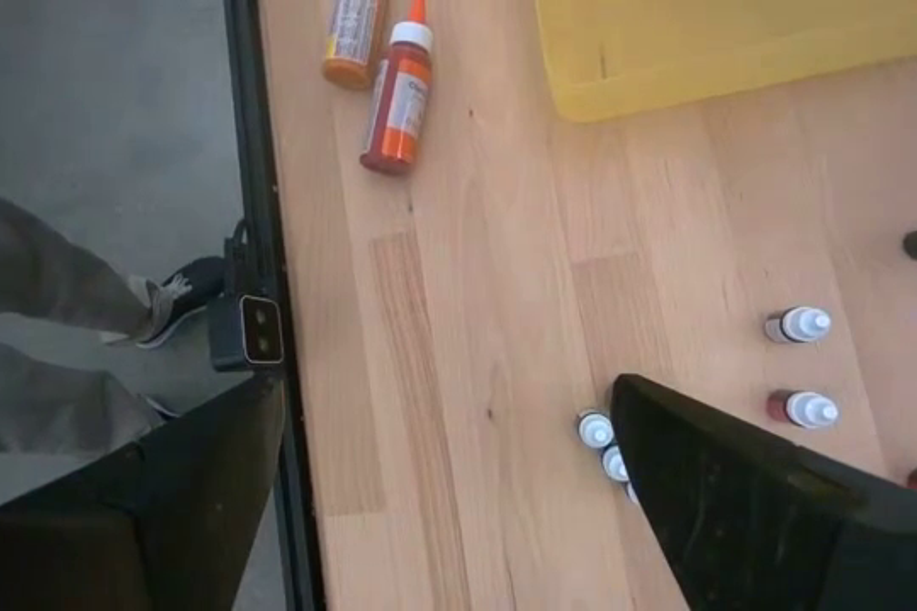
In the plane perpendicular to the gripper's axis, the tool must move to align with the yellow tray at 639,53 by 14 cm right and 8 cm up.
Lining the jaws up with the white cap at 812,409 requires a translation of 19 cm right and 9 cm down.
Compared with the jaws, the white-capped bottle at 798,325 is off to the right.
To be level with the white cap at 812,409, the gripper must still advance 14 cm.
